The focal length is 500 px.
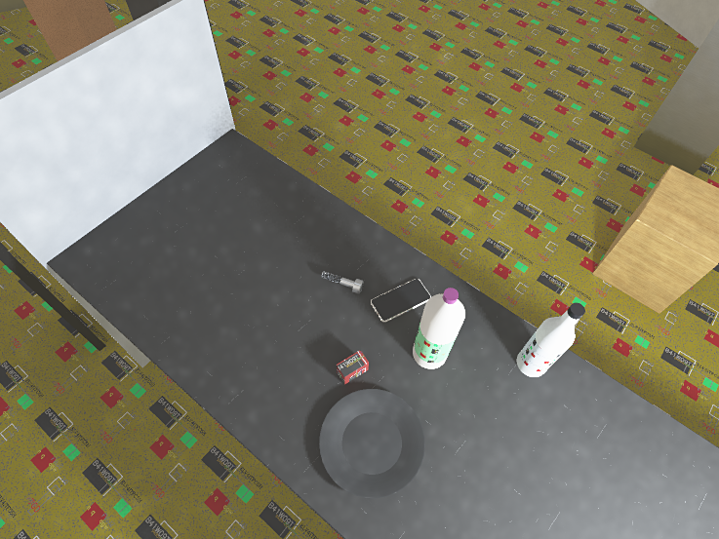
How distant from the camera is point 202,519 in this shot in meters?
1.788

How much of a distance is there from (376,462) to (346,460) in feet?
0.217

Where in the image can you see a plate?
[372, 443]

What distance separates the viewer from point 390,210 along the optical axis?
2520 millimetres

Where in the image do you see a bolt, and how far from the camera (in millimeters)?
[344, 282], 1352 millimeters

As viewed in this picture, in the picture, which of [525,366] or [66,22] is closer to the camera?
[525,366]

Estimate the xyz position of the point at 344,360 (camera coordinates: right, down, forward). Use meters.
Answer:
(-0.034, 0.217, 1.209)

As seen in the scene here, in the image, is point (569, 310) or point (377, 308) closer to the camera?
point (569, 310)

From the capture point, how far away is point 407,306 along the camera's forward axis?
1.339 m

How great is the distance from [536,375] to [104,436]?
1.602 meters

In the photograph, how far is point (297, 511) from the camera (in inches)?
71.08

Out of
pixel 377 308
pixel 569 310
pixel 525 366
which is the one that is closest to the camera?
pixel 569 310

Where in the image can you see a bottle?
(438, 328)

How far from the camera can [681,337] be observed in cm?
218.6

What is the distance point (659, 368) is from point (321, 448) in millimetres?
1671

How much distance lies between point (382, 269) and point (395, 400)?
1.234 ft

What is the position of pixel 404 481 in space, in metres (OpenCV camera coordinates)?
(0.099, 0.462, 1.103)

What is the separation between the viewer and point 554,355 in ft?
3.696

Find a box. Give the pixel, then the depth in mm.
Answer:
(352, 366), 1200 mm

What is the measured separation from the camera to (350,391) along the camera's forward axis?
1225mm

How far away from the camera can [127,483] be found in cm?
184.3
